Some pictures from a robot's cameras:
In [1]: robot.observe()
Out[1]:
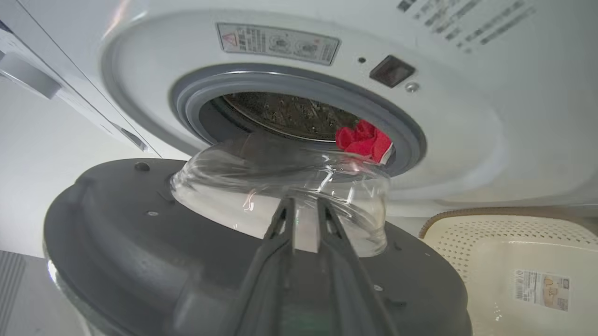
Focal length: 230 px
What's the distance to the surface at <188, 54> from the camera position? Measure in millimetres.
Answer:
181 mm
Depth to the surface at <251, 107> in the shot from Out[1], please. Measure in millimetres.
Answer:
470 mm
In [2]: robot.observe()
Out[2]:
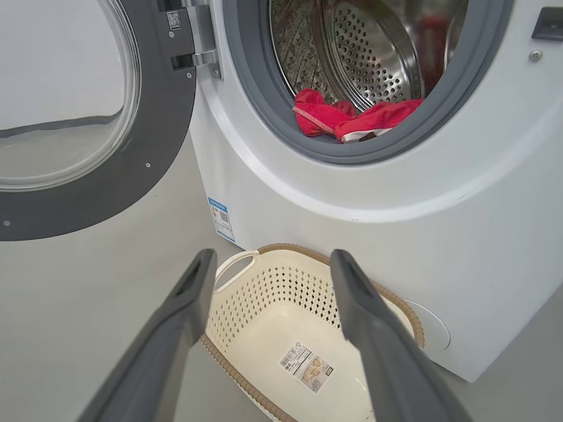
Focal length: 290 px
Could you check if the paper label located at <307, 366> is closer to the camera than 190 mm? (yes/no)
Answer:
no
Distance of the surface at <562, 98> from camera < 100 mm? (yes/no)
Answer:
no
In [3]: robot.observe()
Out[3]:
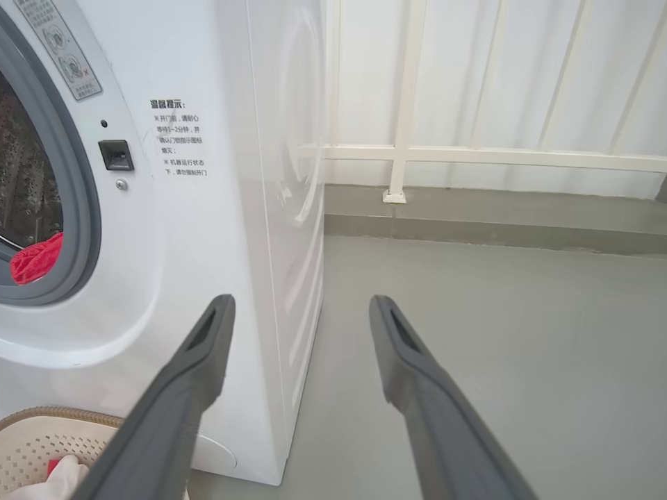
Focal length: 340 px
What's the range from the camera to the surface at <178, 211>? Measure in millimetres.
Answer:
235 mm
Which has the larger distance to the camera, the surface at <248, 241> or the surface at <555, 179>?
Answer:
the surface at <555, 179>
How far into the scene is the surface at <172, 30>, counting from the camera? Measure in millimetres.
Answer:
181 mm
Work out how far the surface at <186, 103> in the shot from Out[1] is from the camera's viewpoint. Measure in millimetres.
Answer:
266 mm
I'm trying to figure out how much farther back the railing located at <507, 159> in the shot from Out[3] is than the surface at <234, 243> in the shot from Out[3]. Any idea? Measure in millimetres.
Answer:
881 mm
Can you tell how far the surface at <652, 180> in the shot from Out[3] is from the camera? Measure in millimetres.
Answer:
1226 mm
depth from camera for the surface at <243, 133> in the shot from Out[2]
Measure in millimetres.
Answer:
510 mm
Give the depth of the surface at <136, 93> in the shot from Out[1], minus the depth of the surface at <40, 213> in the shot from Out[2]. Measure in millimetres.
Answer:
-111 mm
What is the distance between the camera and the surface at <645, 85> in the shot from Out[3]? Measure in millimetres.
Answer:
997 mm
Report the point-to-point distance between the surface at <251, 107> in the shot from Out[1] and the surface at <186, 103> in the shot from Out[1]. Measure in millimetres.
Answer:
216 mm
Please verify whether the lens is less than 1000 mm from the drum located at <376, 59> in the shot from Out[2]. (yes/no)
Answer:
yes
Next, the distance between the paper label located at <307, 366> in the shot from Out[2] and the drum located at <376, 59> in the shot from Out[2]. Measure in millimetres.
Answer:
659 mm
